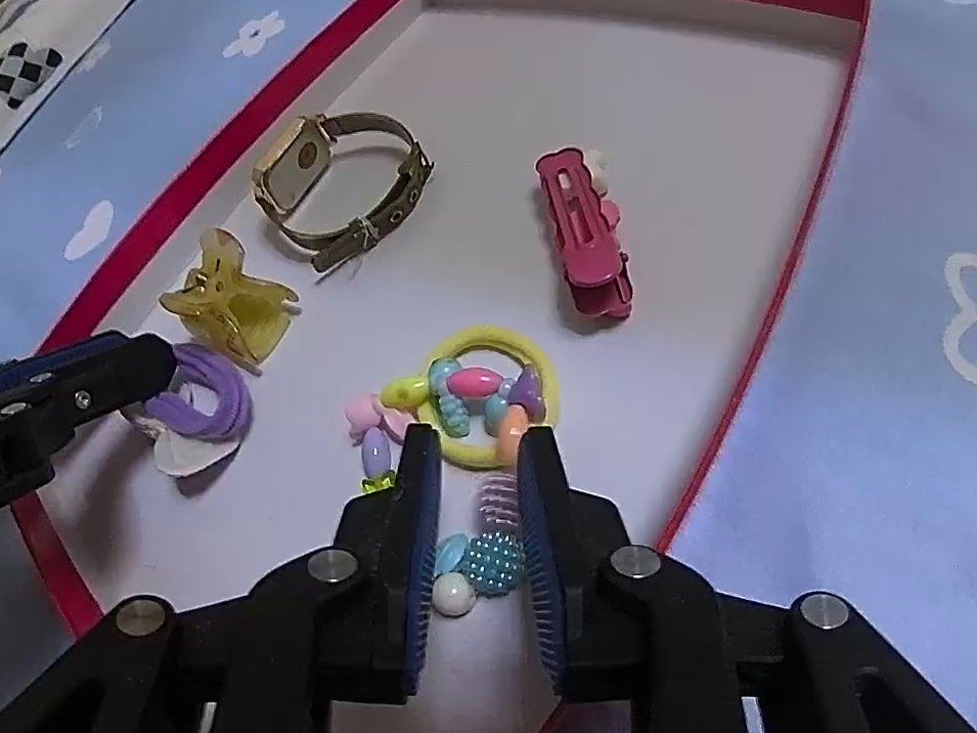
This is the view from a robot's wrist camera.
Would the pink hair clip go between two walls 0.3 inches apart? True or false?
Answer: false
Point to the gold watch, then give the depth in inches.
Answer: (340, 182), 9.2 inches
